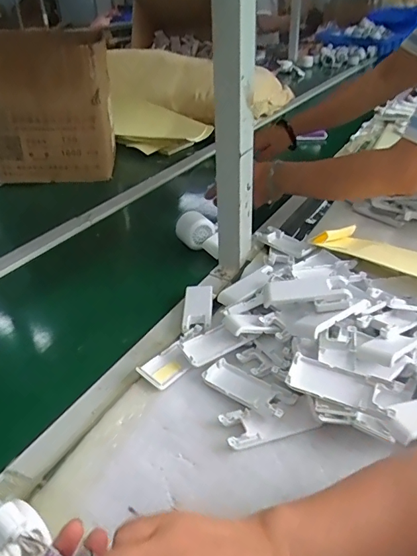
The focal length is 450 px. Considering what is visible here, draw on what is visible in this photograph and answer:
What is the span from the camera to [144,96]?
129.5 cm

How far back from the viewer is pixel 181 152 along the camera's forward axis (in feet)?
4.052

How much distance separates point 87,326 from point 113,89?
72.5 centimetres

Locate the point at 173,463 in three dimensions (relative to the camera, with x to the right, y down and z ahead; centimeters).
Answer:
(-3.4, 17.9, 43.1)

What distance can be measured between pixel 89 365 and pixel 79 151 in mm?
498

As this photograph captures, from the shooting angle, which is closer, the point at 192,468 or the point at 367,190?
the point at 192,468

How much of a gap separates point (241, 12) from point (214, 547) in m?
0.527

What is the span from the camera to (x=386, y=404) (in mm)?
461

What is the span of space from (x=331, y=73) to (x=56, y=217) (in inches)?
70.33

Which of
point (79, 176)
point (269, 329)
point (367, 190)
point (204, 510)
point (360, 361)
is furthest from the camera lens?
point (79, 176)

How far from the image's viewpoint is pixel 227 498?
40.6 centimetres

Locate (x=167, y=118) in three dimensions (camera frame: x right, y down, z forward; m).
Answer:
(-0.119, -0.459, 1.286)

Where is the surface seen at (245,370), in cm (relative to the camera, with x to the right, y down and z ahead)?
(4.3, 10.8, 52.1)

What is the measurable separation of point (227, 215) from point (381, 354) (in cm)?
30.7

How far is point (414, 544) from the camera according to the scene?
290mm

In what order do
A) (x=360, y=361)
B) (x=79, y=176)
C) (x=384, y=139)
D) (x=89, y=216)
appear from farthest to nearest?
(x=384, y=139) > (x=79, y=176) > (x=89, y=216) > (x=360, y=361)

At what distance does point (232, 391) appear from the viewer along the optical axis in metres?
0.490

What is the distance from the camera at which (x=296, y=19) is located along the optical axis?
7.577ft

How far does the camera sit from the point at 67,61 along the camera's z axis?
2.949 ft

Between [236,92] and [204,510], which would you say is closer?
[204,510]

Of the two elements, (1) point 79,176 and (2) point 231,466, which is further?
(1) point 79,176

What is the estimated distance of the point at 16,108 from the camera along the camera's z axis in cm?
94.4

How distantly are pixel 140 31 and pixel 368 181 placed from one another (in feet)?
4.657
